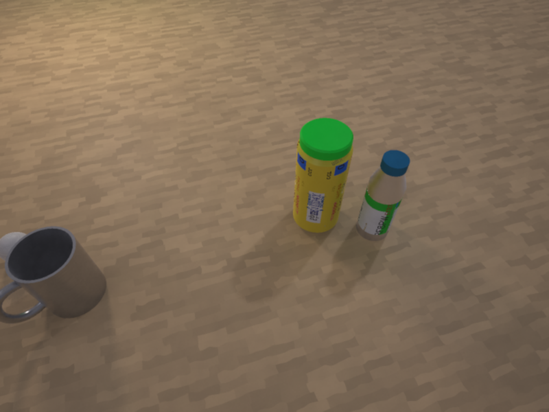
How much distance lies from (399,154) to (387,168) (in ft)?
0.082

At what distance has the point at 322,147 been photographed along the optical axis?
39.2cm

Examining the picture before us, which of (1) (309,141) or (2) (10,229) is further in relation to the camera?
(2) (10,229)

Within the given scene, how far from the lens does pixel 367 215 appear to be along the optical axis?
1.534ft

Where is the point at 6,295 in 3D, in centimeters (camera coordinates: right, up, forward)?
(-27.2, -9.1, 37.0)

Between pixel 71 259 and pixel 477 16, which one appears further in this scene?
pixel 477 16

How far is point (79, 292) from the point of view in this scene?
40.9 cm

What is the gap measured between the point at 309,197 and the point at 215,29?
0.626 meters

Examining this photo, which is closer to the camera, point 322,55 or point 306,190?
point 306,190

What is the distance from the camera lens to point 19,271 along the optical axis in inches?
15.52

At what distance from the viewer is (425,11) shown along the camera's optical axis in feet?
3.077

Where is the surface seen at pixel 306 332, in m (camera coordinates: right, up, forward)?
(0.037, -0.145, 0.421)

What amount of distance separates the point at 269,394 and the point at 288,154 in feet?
1.193

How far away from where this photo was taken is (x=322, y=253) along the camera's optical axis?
0.487 m

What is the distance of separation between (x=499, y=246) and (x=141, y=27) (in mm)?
890

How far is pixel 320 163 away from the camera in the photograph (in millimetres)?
402

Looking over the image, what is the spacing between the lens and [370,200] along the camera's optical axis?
0.447 metres
